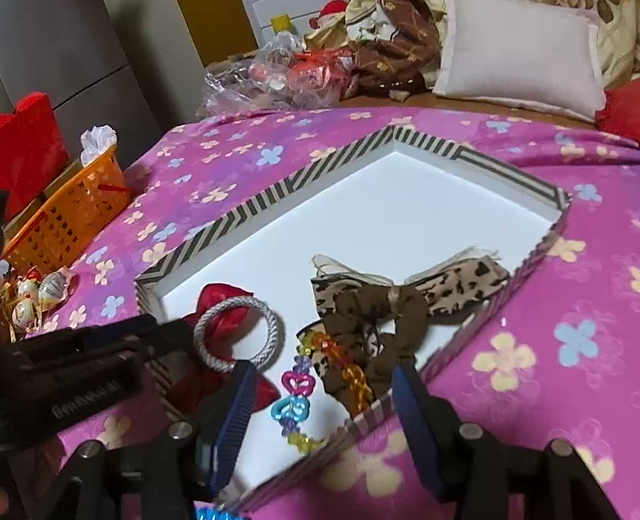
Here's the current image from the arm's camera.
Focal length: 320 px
### Guess how far the spot at pixel (416, 316) is from the lens. Answer in centimetres. No need to be exact.
18 centimetres

### Work out how far the spot at pixel (538, 379) is from the camera's viewpoint. Answer in centimetres. No need to be exact.
15 centimetres

### Give me the depth of the spot at pixel (500, 364). Answer in centimetres. No need to be exact.
17 centimetres

### Nearer to camera: the spot at pixel (198, 65), or the spot at pixel (178, 163)?
the spot at pixel (178, 163)

### Quick one: depth of the spot at pixel (313, 272) in centimetres? No need to be exact.
26 centimetres

